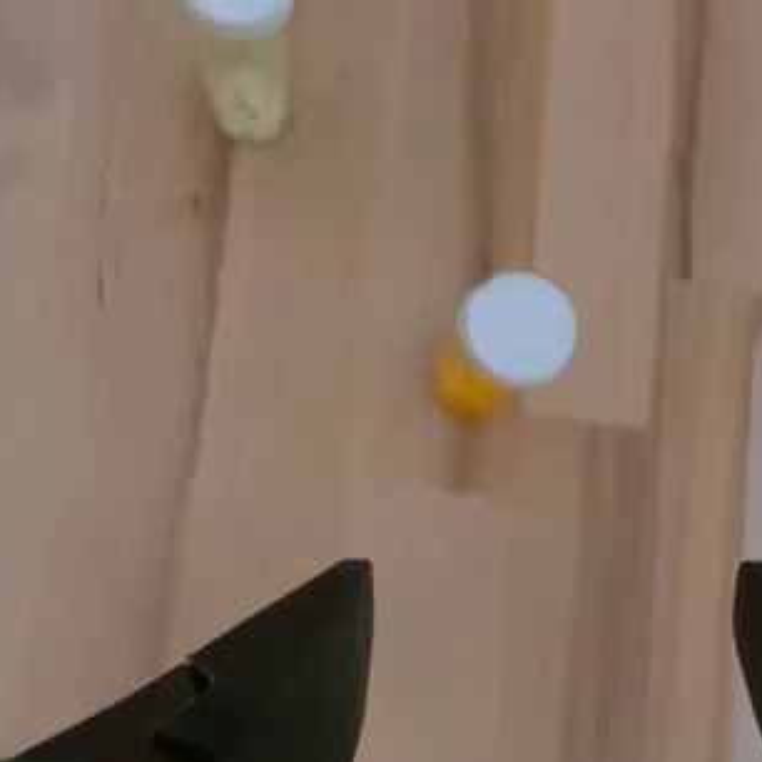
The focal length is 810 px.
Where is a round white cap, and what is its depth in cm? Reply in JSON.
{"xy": [519, 315], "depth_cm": 18.8}
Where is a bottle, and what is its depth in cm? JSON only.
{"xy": [240, 41], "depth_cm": 19.2}
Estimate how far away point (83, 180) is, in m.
0.234
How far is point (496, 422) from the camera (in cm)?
24.9
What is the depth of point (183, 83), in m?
0.243
